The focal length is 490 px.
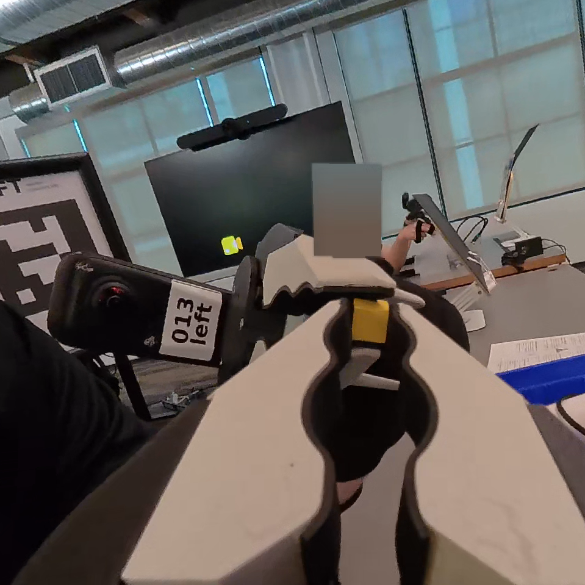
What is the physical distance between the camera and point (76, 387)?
0.431 metres

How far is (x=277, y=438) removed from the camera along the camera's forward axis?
3.32 inches

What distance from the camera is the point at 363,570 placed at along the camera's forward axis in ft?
1.434

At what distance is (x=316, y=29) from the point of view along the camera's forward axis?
5157 millimetres

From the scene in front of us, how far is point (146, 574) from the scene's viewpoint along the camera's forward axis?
64 mm

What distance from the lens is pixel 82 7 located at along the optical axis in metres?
3.754

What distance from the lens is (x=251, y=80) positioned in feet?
17.759

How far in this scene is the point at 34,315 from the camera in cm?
81.8

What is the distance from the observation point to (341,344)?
12.5 cm
